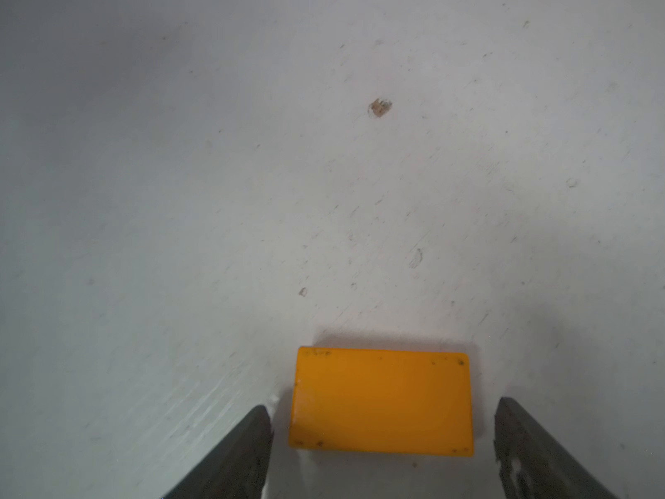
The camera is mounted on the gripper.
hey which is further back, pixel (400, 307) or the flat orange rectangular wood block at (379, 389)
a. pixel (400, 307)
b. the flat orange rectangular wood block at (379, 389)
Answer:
a
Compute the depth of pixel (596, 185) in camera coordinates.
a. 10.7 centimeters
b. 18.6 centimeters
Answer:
a
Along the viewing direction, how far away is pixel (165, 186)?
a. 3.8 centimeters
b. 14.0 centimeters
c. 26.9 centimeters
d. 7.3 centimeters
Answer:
b
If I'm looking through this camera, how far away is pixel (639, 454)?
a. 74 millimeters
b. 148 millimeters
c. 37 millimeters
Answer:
a
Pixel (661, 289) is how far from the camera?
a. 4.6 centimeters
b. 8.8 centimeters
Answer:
b
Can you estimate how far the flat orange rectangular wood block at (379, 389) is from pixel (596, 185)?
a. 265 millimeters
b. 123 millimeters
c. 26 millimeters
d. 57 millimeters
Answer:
b
